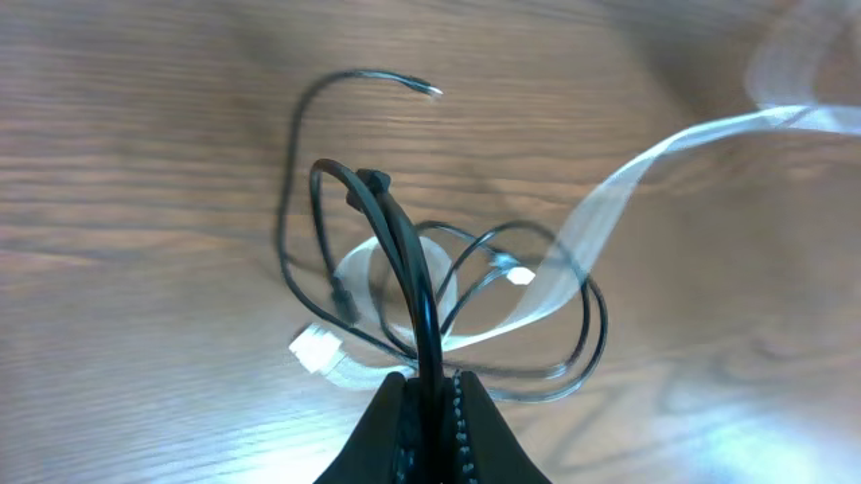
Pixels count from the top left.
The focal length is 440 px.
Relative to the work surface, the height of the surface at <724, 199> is zero centimetres.
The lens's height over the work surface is thirty-three centimetres.
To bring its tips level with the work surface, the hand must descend twenty-four centimetres.
